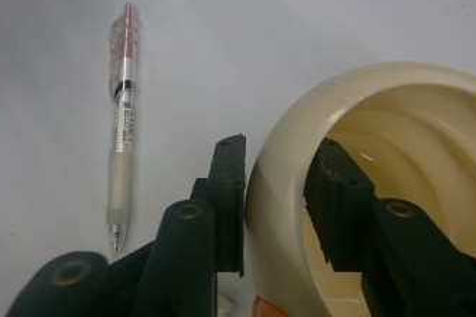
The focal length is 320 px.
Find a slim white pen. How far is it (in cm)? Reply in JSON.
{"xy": [125, 29], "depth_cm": 19.0}
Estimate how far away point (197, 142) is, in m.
0.185
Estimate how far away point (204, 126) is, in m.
0.187
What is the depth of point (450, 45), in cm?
20.6
